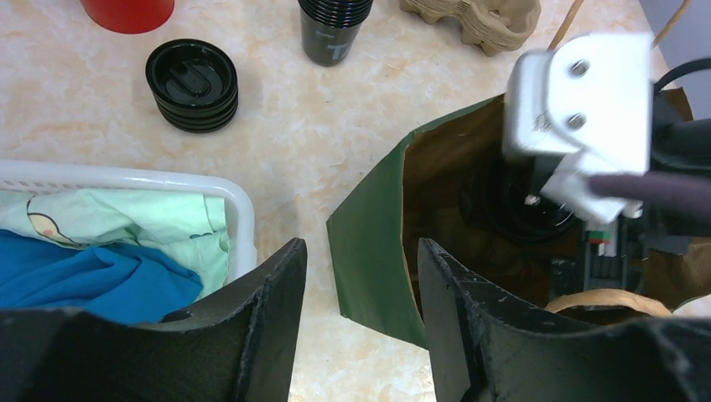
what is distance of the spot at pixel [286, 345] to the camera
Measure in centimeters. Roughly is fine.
11 centimeters
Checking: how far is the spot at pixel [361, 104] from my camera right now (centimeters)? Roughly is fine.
50 centimeters
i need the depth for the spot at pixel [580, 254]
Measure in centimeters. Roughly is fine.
17 centimeters
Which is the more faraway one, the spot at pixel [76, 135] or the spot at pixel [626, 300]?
the spot at pixel [76, 135]
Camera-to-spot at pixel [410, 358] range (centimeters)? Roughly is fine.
42 centimeters
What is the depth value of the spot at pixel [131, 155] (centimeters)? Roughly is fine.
41 centimeters
